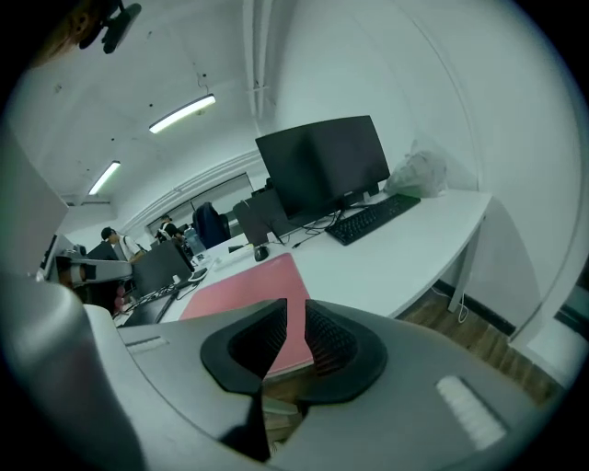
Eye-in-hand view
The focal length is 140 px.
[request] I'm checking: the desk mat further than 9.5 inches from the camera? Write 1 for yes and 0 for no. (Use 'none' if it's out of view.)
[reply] 1
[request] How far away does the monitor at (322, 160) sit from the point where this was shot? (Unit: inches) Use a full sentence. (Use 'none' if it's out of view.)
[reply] The monitor at (322, 160) has a depth from the camera of 21.6 inches.
